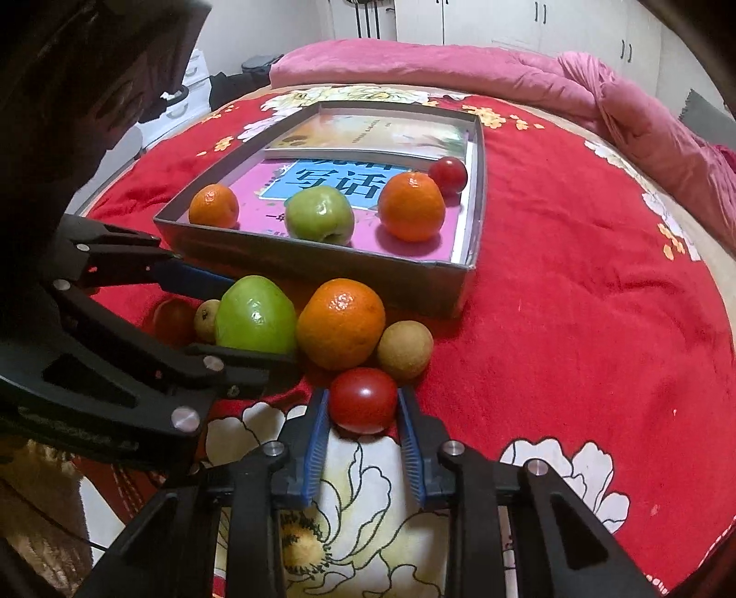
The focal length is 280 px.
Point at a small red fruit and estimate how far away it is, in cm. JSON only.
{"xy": [361, 405], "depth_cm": 10.5}
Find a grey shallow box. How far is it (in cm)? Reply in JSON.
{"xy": [425, 287], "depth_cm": 12.8}
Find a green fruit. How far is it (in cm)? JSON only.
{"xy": [320, 215], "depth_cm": 13.5}
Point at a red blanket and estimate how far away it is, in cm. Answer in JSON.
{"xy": [589, 353], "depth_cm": 11.5}
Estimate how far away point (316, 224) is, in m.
0.134
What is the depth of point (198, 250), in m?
0.170
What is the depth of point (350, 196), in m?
0.199
